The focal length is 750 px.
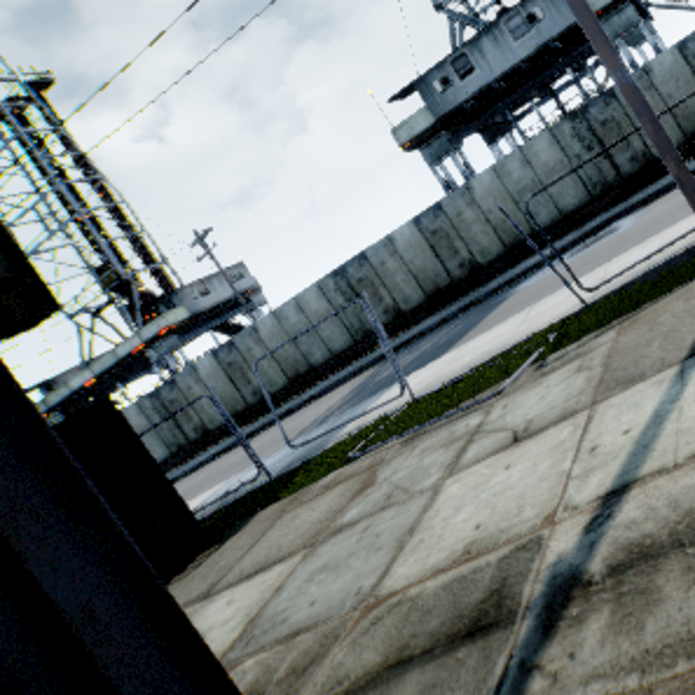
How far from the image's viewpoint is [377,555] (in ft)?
24.7

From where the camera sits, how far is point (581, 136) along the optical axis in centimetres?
2356

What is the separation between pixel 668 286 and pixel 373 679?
691 cm

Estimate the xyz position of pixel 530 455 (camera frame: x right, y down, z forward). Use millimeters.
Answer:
(1798, 1044, 7195)

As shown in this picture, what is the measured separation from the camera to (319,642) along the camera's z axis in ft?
21.5

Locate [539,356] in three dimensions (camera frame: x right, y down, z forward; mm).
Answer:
(2838, 147, 10706)

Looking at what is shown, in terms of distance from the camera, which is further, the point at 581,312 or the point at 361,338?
the point at 361,338

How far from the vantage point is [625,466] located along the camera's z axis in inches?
218

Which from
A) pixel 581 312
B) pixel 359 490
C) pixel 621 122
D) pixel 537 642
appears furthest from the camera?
pixel 621 122

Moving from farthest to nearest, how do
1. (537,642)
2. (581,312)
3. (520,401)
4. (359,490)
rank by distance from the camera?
(581,312)
(359,490)
(520,401)
(537,642)

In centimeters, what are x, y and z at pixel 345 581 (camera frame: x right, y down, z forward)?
(6, 218, 749)

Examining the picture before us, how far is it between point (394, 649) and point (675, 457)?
2.38 metres

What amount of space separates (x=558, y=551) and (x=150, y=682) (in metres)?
3.48

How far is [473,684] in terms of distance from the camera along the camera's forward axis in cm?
442

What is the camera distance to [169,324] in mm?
45392

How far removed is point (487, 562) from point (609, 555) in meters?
1.29

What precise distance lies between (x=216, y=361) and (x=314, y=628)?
88.8 ft

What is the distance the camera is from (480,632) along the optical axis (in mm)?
4868

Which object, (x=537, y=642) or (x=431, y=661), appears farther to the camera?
(x=431, y=661)

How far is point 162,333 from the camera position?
45.7 metres

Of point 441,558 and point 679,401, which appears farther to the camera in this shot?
point 441,558

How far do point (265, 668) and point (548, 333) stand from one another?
6574 millimetres

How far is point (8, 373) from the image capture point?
2373 mm
